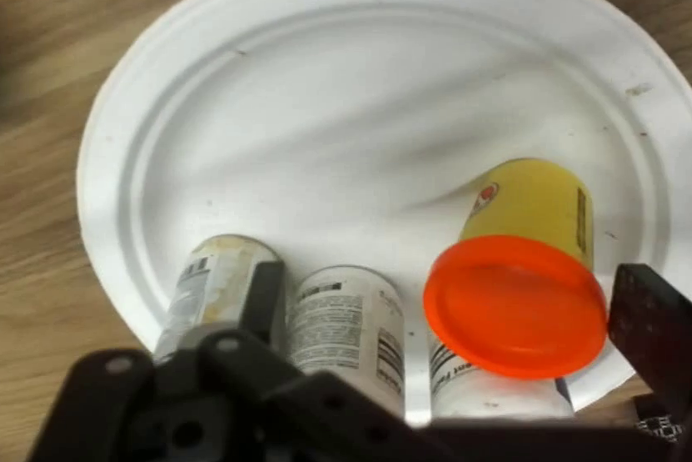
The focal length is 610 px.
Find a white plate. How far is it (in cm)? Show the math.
Location: (375, 65)
Endpoints: (107, 293), (663, 52)
Span in pixels = sqrt((663 - 107)**2 + (293 - 52)**2) = 606 px
True span ~ 20.5 cm
Distance = focal length * true span / span in pixels = 610 * 20.5 / 606 = 20.6 cm
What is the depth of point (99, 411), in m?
0.095
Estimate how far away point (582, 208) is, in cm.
18.8
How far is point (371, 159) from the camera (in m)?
0.212
